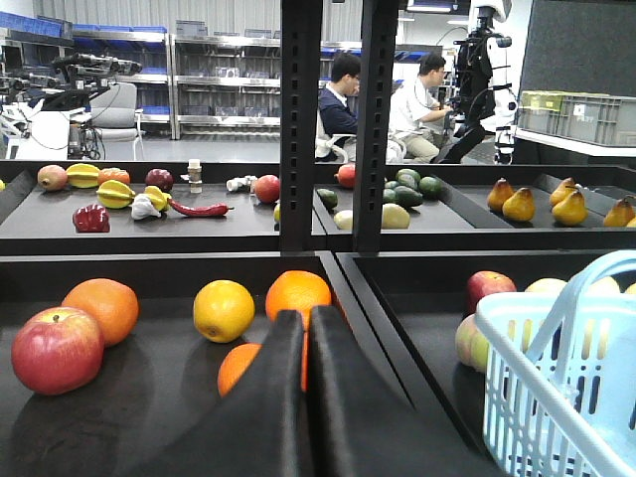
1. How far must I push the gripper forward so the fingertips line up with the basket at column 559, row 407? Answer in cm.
16 cm.
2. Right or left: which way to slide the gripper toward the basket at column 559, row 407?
Right.
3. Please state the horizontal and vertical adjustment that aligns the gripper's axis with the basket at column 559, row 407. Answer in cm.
Right: 17 cm, then down: 17 cm.
